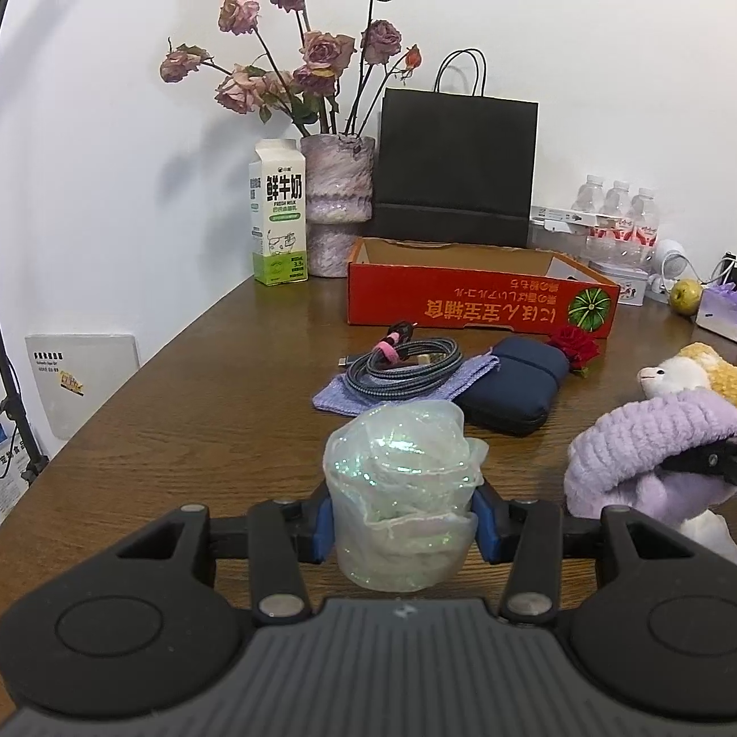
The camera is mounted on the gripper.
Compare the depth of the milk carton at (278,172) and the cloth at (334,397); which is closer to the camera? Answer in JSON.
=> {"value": "cloth"}
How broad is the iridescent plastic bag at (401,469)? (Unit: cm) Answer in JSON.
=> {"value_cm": 4.1}
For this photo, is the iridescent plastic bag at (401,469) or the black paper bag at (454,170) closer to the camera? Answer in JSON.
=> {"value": "iridescent plastic bag"}
